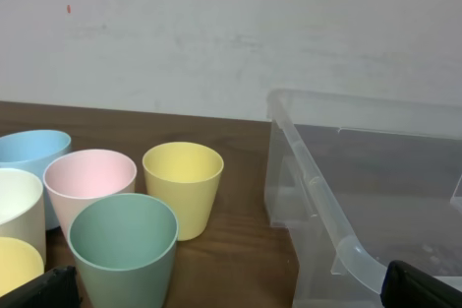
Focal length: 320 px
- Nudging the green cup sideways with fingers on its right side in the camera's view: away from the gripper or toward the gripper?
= away from the gripper
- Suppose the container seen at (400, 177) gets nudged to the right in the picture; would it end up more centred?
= no
